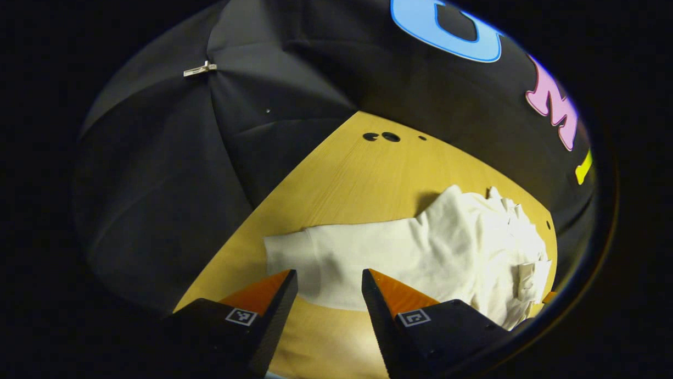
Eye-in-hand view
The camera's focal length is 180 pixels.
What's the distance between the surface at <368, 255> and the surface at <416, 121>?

approx. 0.499 metres

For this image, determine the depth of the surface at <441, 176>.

approx. 0.379 metres

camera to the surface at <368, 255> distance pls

approx. 0.217 metres

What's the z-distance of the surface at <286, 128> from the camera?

approx. 0.528 metres

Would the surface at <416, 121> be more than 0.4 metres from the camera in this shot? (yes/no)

yes

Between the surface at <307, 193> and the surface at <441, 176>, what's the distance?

approx. 0.322 metres

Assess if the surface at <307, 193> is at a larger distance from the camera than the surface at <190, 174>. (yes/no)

no

